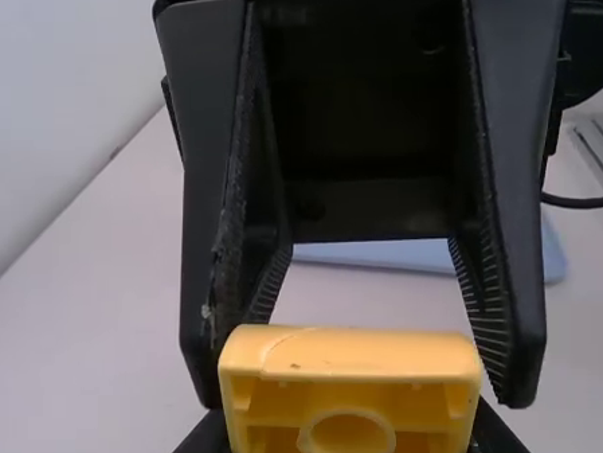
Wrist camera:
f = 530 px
> Work out how far the surface at <7, 90> is from the surface at <271, 281>.
A: 30 inches B: 21 inches C: 63 inches D: 44 inches
B: 21 inches
> How far away from the viewer does the surface at <411, 250> sit?
A: 31 inches B: 60 inches C: 43 inches D: 22 inches
D: 22 inches
> The surface at <85, 311> — depth?
A: 9 inches B: 19 inches C: 5 inches
B: 19 inches
> Now determine: the surface at <104, 143> or the surface at <434, 366>, which is farther from the camera?
A: the surface at <434, 366> B: the surface at <104, 143>
B: the surface at <104, 143>
> In terms of depth, which comes first from the camera: the surface at <271, 281> or the surface at <446, 452>?
A: the surface at <271, 281> B: the surface at <446, 452>
B: the surface at <446, 452>
> Checking: how far is the surface at <7, 90> from my camera right now?
A: 12 inches B: 21 inches C: 4 inches D: 7 inches
B: 21 inches
